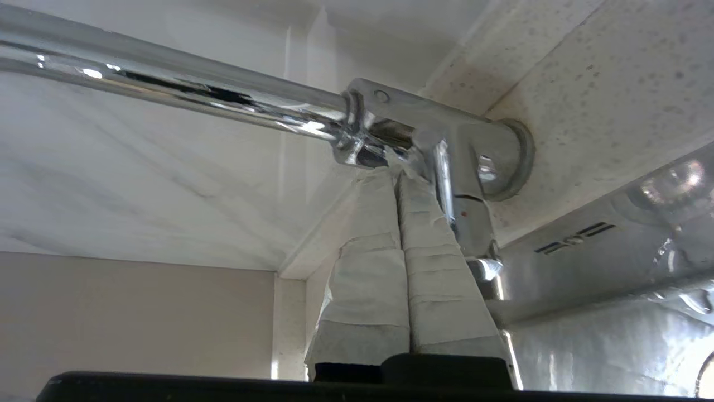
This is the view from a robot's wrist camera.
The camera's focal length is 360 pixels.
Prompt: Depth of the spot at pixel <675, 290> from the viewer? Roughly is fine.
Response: 12 inches.

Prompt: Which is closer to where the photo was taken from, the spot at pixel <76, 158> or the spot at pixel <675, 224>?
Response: The spot at pixel <675, 224>.

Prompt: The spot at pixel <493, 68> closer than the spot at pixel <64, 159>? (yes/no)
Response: Yes.

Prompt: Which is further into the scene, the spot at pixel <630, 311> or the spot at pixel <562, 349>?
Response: The spot at pixel <562, 349>.

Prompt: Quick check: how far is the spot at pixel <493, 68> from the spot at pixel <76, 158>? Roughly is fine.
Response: 13 inches.

